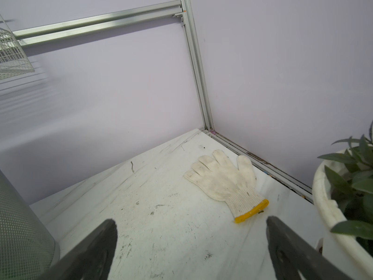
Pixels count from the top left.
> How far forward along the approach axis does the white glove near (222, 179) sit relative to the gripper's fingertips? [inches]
8.7 inches.
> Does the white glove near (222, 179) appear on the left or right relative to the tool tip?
Right.
